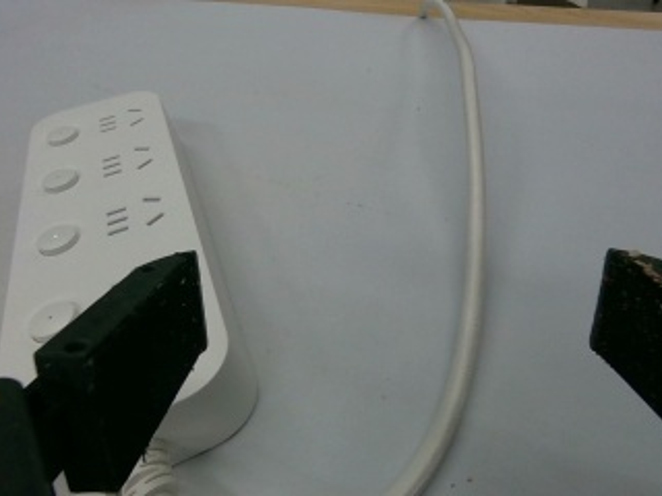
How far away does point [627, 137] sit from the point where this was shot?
0.23 metres.
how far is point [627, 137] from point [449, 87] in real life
0.11 metres.
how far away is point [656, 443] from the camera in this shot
0.13 metres.
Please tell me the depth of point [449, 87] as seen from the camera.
0.28 metres.
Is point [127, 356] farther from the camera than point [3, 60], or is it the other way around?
Point [3, 60].
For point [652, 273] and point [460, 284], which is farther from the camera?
Point [460, 284].
